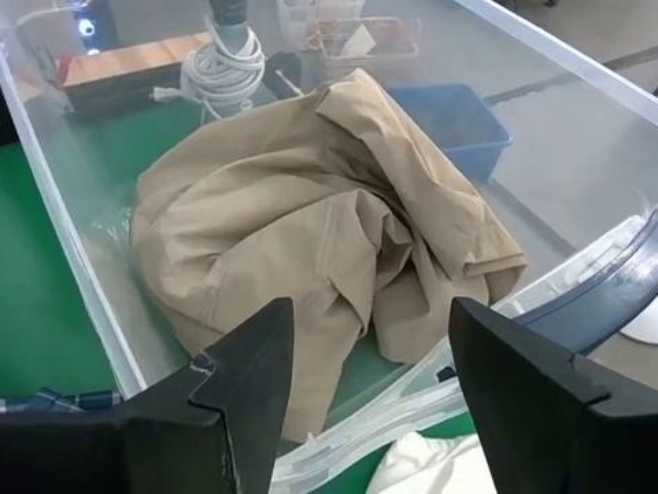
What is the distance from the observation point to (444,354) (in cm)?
15.6

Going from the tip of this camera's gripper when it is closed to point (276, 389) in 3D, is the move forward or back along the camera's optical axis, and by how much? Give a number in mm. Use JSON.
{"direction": "back", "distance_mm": 26}

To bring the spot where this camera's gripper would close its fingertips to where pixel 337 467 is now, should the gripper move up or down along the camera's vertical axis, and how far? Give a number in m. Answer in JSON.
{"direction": "down", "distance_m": 0.050}

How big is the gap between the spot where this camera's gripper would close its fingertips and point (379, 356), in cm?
31.2

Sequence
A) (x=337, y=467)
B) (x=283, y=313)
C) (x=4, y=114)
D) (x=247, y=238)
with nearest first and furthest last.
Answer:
(x=283, y=313)
(x=337, y=467)
(x=247, y=238)
(x=4, y=114)

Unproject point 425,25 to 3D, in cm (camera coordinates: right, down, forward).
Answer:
(8.6, -19.5, 38.8)

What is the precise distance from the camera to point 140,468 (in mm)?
36

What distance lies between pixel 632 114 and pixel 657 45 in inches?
148.47

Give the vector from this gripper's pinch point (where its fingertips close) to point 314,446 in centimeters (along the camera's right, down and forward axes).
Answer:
(-1.8, 4.1, 2.3)

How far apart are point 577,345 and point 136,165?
54.9 cm

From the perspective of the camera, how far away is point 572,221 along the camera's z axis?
0.321 metres

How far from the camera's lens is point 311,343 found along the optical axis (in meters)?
0.339

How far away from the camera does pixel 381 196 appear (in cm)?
36.2

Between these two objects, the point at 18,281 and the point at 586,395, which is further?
the point at 18,281

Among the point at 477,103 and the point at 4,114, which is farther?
the point at 4,114

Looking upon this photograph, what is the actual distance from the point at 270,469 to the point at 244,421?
0.98 inches

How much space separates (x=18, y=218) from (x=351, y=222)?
411mm

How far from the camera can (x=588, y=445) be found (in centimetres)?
5.9

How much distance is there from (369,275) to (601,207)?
0.171 metres

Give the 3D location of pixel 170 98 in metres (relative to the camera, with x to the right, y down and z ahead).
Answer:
(-0.217, -0.205, 0.615)

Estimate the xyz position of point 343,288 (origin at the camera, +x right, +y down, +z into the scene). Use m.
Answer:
(0.011, 0.031, 0.333)

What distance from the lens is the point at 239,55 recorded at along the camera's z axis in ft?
1.797

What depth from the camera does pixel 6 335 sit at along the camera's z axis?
41.8 cm

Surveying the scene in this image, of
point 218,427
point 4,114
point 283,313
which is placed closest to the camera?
point 218,427

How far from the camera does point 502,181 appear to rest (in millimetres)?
366

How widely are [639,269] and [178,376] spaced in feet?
0.600

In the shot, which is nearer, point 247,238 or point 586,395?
point 586,395
